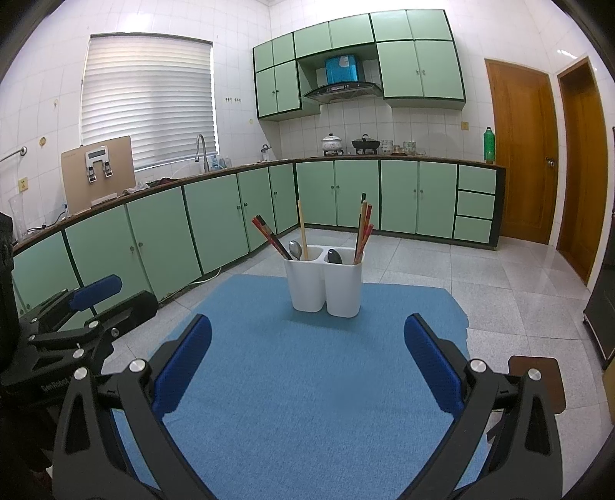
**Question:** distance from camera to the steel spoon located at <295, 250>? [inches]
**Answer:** 19.2

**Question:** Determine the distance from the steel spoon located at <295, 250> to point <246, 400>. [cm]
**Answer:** 30.4

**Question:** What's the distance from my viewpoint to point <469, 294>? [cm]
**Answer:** 121.5

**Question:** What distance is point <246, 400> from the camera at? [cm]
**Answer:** 29.2

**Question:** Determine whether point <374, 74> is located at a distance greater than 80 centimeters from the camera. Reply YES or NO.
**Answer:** YES

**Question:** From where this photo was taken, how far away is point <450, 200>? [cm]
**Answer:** 175.7

